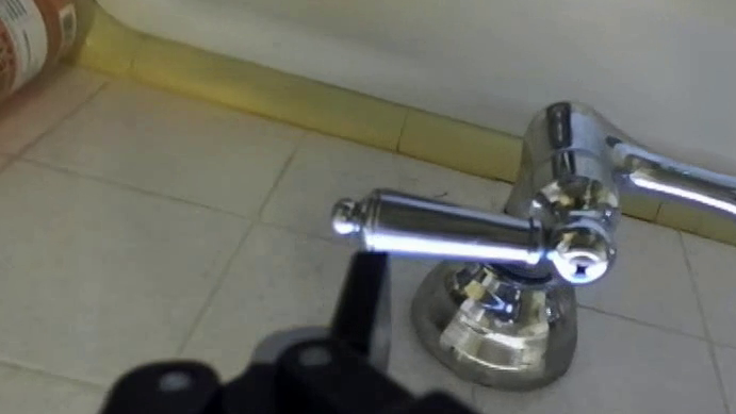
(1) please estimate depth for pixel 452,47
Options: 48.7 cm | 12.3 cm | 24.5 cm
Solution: 48.7 cm
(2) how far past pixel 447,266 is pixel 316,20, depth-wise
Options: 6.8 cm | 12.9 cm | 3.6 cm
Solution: 12.9 cm
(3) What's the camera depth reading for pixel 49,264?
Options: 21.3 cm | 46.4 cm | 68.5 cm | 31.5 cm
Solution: 31.5 cm
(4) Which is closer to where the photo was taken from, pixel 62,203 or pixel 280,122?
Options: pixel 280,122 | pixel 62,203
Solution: pixel 62,203
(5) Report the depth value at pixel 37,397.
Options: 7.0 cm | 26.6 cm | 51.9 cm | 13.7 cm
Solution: 26.6 cm
